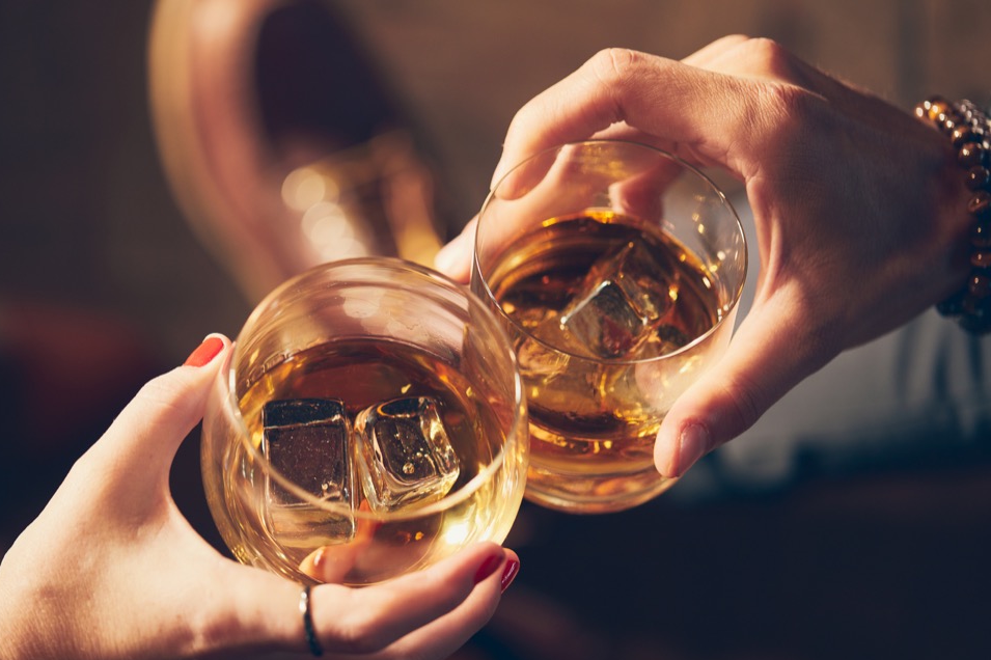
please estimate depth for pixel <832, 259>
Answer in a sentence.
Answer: Pixel <832, 259> has a depth from the camera of 0.391 m.
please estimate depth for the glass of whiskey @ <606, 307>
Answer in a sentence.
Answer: The glass of whiskey @ <606, 307> has a depth from the camera of 0.368 m.
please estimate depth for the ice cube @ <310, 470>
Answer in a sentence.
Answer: The ice cube @ <310, 470> has a depth from the camera of 0.338 m.
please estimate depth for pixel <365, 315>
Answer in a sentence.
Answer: Pixel <365, 315> has a depth from the camera of 0.368 m.
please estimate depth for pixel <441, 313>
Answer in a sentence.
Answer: Pixel <441, 313> has a depth from the camera of 0.362 m.
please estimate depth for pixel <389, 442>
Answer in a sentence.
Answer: Pixel <389, 442> has a depth from the camera of 0.349 m.
